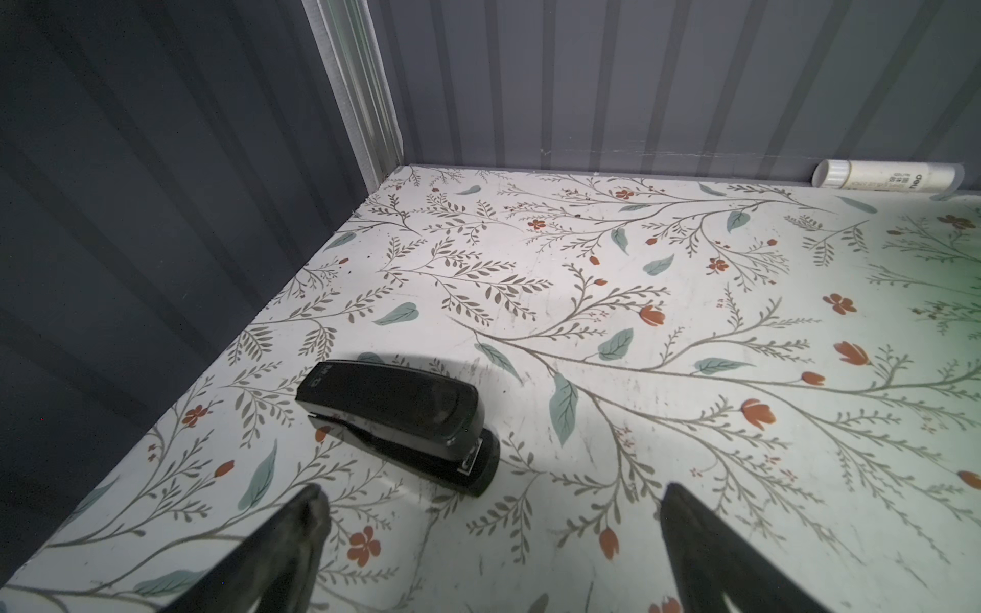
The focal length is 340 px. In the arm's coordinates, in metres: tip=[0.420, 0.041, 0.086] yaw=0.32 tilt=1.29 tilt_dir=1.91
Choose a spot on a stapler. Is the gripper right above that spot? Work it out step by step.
Stapler: at (394, 420)
Going straight down, the gripper lands at: (502, 566)
Error right in the picture ≈ -0.042 m
Error up in the picture ≈ 0.040 m
Picture right, in the arm's axes = (cos(yaw), sin(yaw)) = (cos(0.32), sin(0.32)) = (0.949, 0.315)
Picture up, in the arm's axes = (-sin(yaw), cos(yaw)) = (-0.315, 0.949)
Move = error right · picture right + error up · picture up = -0.042 · (0.949, 0.315) + 0.040 · (-0.315, 0.949) = (-0.052, 0.025) m
Goal = tip + move = (0.420, 0.041) + (-0.052, 0.025) = (0.368, 0.066) m
Distance to move = √((-0.052)² + 0.025²) = 0.058 m
Lined up (within 0.02 m)? 0.058 ≥ 0.02, so no
